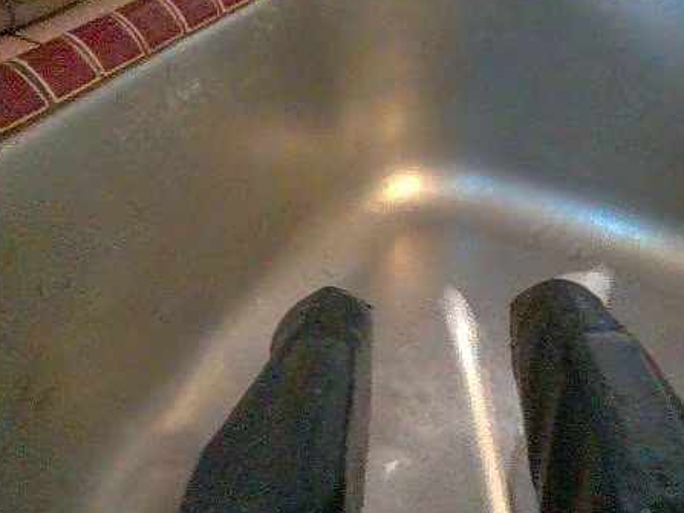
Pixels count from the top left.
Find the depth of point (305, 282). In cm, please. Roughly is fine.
~31cm

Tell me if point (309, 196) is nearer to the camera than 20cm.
no

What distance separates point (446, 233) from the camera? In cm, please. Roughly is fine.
~32cm

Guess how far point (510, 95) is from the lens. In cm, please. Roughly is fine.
~29cm

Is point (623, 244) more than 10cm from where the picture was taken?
yes

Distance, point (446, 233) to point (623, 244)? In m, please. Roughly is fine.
~0.09m

